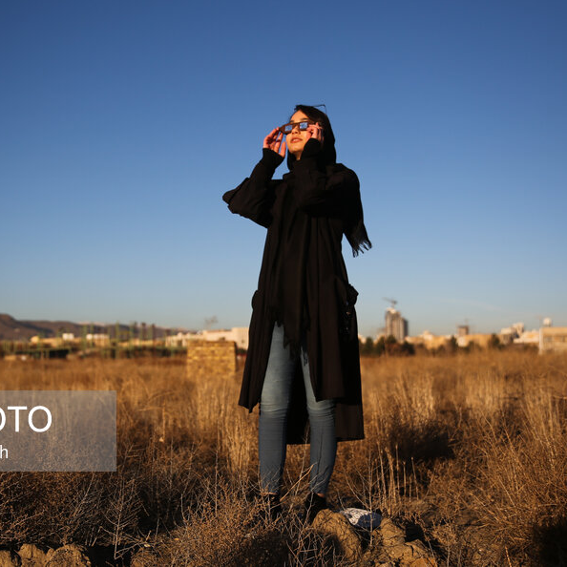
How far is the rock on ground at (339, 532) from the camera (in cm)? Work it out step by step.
Endpoints: (317, 512), (362, 553)
True size ≈ 20.4 cm
Apparent size = √((362 − 317)² + (553 − 512)²) = 61 px
Focal length ≈ 640 px
Distance = focal length × true size ÷ apparent size = 640 × 20.4 ÷ 61 = 214.0 cm
